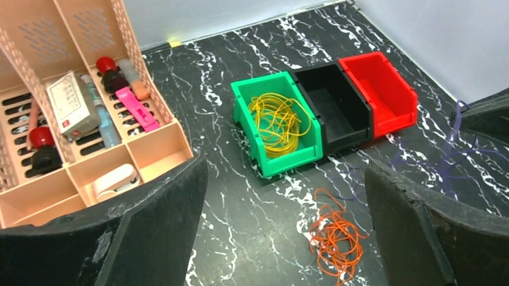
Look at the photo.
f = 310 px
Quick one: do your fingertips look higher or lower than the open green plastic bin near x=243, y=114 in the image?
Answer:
lower
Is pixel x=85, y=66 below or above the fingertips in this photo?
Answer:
above
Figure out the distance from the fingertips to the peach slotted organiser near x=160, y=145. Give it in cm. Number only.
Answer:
41.1
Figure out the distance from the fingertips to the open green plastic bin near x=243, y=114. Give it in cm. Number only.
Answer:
39.9
